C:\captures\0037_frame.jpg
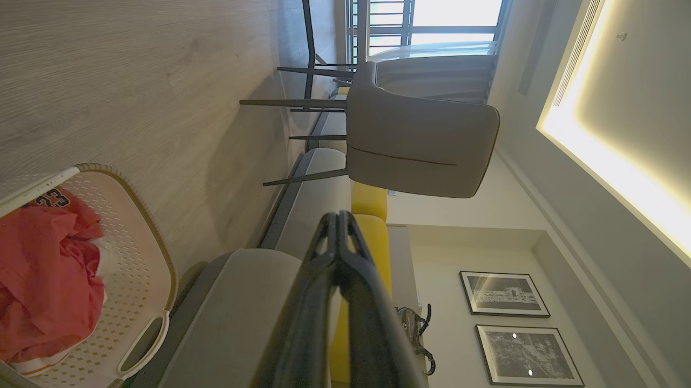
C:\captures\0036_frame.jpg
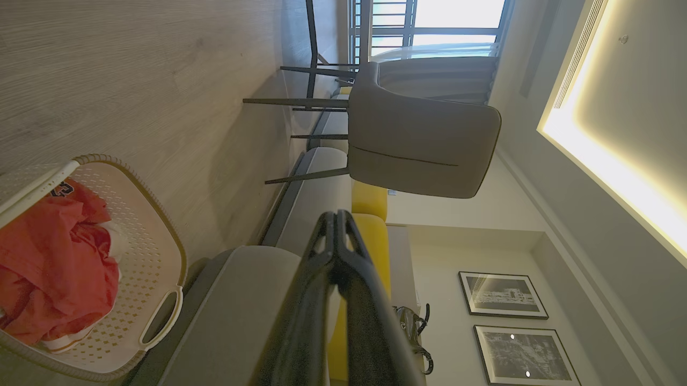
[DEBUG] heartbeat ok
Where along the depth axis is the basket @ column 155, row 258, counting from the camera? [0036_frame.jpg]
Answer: About 47.3 centimeters.
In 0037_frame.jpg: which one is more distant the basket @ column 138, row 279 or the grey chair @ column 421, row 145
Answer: The grey chair.
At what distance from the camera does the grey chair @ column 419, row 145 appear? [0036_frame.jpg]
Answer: About 96.9 centimeters.
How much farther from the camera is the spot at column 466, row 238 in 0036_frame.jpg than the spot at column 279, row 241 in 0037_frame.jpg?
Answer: 142.5 centimeters.
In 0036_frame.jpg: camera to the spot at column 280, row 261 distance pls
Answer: About 72.9 centimeters.
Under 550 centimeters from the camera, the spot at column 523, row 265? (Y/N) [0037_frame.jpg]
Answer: Y.
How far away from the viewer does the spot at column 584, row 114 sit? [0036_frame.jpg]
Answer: About 219.2 centimeters.
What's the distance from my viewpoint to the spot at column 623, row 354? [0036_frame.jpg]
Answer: About 151.3 centimeters.
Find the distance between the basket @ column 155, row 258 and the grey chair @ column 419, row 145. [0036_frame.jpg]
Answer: About 85.0 centimeters.
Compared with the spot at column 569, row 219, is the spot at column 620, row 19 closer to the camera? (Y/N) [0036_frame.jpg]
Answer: Y.
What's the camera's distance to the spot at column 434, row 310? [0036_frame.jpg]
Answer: About 214.0 centimeters.
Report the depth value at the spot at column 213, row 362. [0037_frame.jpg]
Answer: About 50.6 centimeters.
